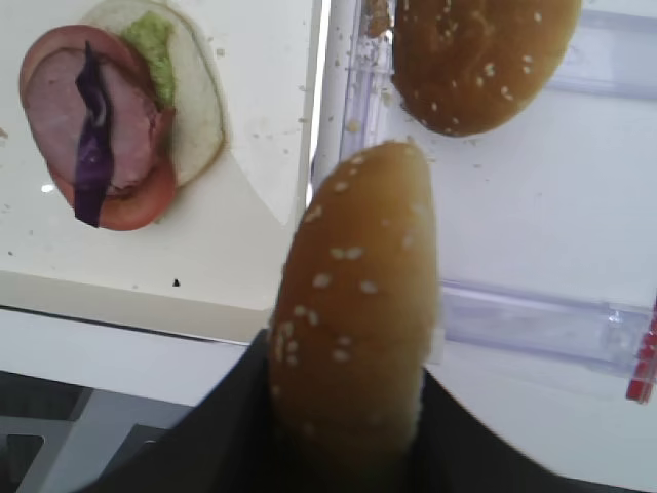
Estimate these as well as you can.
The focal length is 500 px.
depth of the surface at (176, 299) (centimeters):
28.5
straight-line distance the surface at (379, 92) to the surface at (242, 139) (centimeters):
7.2
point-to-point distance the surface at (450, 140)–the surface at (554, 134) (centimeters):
4.8
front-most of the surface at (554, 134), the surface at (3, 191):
surface at (554, 134)
